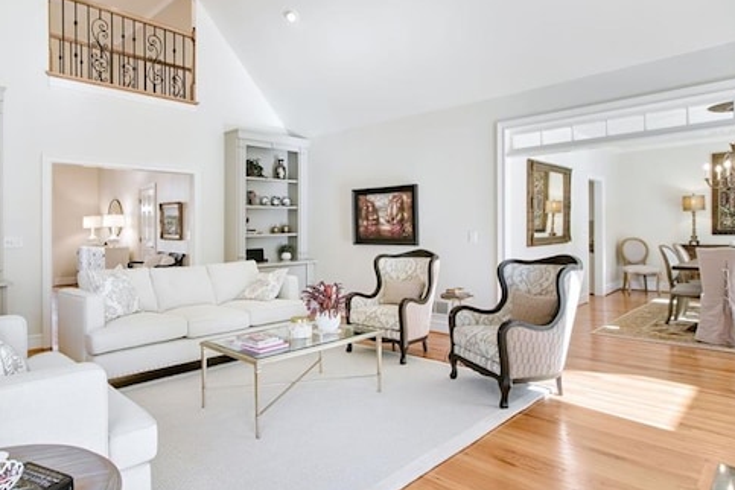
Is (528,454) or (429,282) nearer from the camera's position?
(528,454)

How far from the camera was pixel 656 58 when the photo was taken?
4.66 metres

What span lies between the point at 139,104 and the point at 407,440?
16.6ft

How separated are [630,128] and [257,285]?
4.07 m

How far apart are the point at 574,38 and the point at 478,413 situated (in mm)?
3500

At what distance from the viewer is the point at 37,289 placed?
495cm

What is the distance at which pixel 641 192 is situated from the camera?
10166 millimetres

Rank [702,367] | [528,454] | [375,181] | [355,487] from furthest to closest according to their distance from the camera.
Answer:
1. [375,181]
2. [702,367]
3. [528,454]
4. [355,487]

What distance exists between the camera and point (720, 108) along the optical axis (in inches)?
180

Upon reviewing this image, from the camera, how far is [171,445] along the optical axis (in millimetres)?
2825

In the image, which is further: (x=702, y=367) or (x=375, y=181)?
(x=375, y=181)

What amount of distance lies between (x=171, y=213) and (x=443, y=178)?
4894 mm

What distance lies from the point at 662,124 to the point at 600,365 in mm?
2341

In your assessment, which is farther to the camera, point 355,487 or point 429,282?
point 429,282

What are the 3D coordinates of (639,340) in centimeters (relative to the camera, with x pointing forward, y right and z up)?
(580, 304, -107)

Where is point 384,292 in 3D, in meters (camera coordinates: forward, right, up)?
(5.39, 0.17, -0.52)

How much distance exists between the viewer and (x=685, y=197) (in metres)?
9.48

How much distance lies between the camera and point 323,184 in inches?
296

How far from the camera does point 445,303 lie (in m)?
6.22

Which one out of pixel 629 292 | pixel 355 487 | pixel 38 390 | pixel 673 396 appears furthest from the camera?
pixel 629 292

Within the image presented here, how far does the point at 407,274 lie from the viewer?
532 cm

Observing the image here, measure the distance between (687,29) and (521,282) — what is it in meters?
2.51

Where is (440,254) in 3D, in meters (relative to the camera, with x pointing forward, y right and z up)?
(6.25, 0.90, -0.12)
